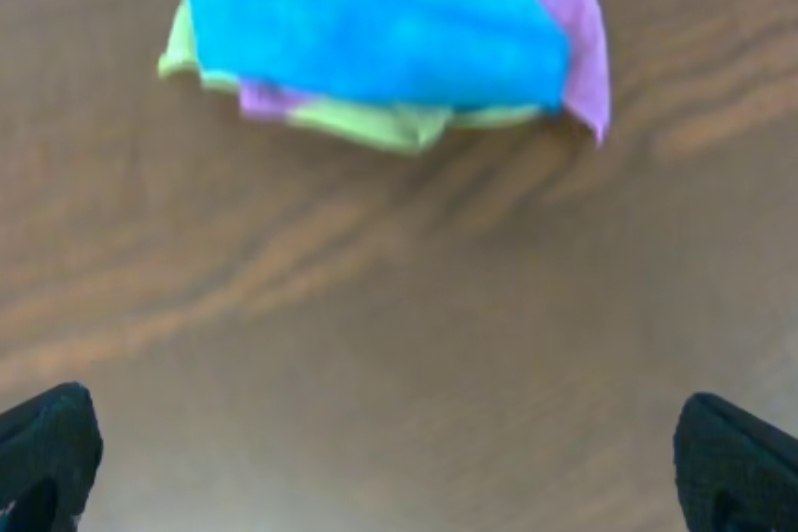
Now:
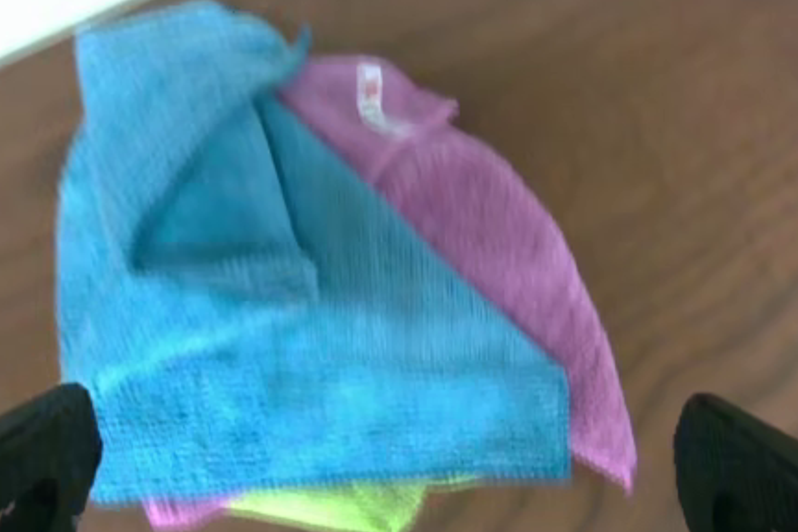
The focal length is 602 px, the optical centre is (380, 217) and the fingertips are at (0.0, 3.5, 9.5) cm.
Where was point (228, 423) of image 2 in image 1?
[310, 37]
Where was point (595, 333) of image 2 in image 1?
[596, 24]
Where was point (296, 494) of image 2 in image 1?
[349, 107]
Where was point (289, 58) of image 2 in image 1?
out of view
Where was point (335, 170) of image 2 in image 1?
out of view
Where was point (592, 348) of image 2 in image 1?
[592, 32]
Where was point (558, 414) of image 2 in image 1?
[558, 71]
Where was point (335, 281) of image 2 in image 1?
out of view
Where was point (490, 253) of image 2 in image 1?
out of view
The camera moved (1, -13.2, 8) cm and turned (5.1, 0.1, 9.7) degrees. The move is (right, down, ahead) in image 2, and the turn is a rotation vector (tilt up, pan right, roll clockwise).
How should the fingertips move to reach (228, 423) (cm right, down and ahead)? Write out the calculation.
Match in image 1: (310, 37)
Lens distortion: small
Corrected for the turn = (310, 37) rotated by (-5.1, -0.1, -9.7) degrees = (286, 108)
Parallax in y = 108 − 423 = -315 px
Pixels from centre = 108 − 217 = -109 px
Depth = (focal length × move down − pixels from centre × move ahead) / parallax = (602 × (-13.2) − (-109) × 8) / (-315) = (-7946.4 − (-872)) / (-315) = -7074.4 / (-315) = 22.5 cm
Right of the camera = (x − centre x) × depth / focal length = (228 − 380) × 22.5 / 602 = -5.7 cm
Down from the camera = (y − centre y) × depth / focal length = (423 − 217) × 22.5 / 602 = 7.7 cm
Offset = (right, down, depth) − fingertips = (-5.7, 7.7, 22.5) − (0.0, 3.5, 9.5) = (-5.7, 4.2, 13.0) cm
If I closed now, would that point be between the fingertips? no
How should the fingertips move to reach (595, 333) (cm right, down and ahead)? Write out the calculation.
Match in image 1: (596, 24)
Lens distortion: small
Corrected for the turn = (596, 24) rotated by (-5.1, -0.1, -9.7) degrees = (559, 49)
Parallax in y = 49 − 333 = -284 px
Pixels from centre = 49 − 217 = -168 px
Depth = (focal length × move down − pixels from centre × move ahead) / parallax = (602 × (-13.2) − (-168) × 8) / (-284) = (-7946.4 − (-1344)) / (-284) = -6602.4 / (-284) = 23.2 cm
Right of the camera = (x − centre x) × depth / focal length = (595 − 380) × 23.2 / 602 = 8.3 cm
Down from the camera = (y − centre y) × depth / focal length = (333 − 217) × 23.2 / 602 = 4.5 cm
Offset = (right, down, depth) − fingertips = (8.3, 4.5, 23.2) − (0.0, 3.5, 9.5) = (8.3, 1.0, 13.7) cm
If I closed now, would that point be between the fingertips? no
